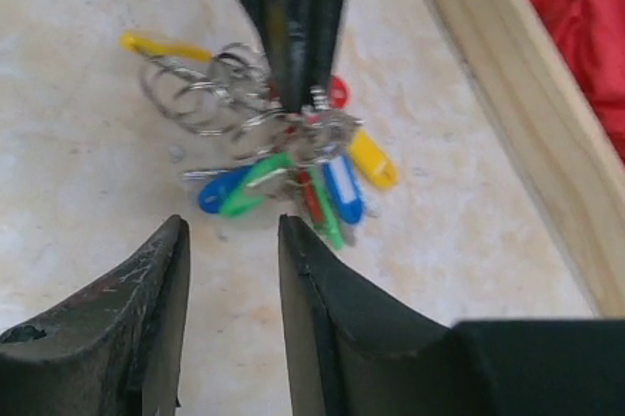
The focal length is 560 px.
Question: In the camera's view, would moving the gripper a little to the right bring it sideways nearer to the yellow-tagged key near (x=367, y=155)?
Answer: Yes

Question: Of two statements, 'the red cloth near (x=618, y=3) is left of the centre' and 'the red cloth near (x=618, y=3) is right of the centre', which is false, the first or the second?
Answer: The first

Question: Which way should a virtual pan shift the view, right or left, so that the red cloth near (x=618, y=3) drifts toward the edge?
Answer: Left

